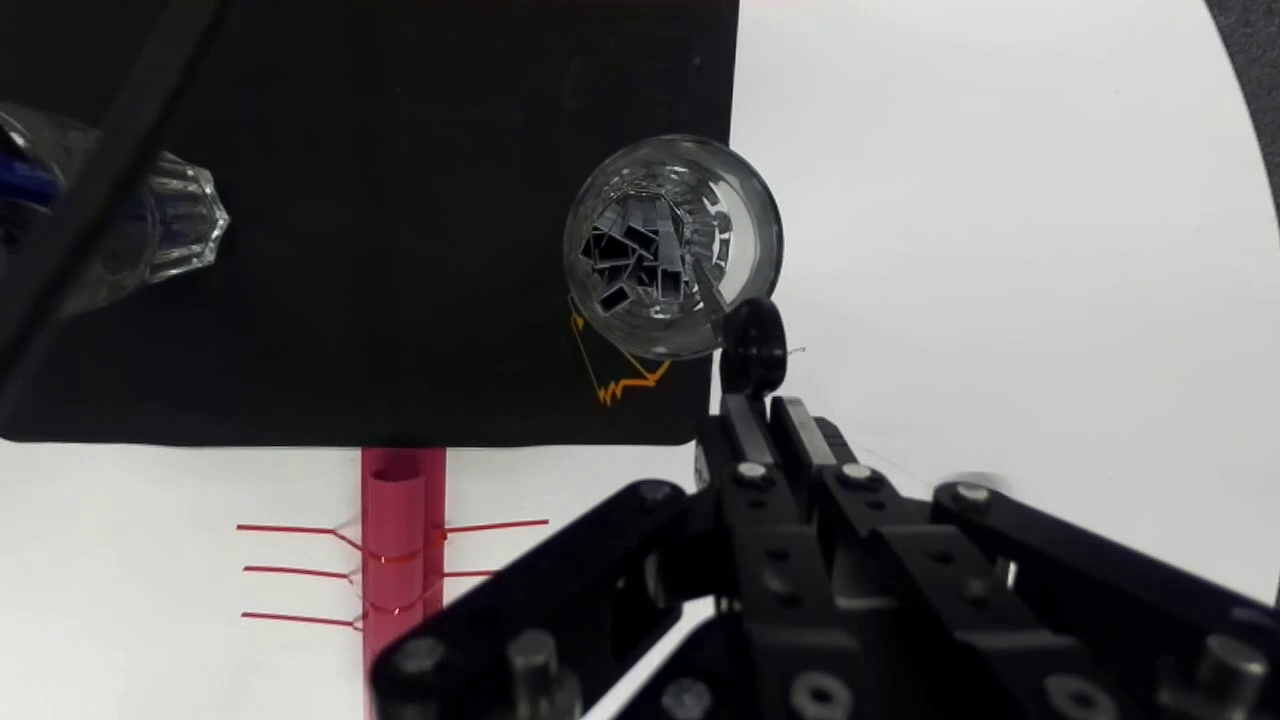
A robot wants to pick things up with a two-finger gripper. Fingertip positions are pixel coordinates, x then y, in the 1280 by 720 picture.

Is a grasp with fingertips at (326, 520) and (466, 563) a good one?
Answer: Yes

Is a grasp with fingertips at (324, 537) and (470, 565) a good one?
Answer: Yes

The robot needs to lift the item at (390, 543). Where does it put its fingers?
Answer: [[343, 545], [450, 548]]

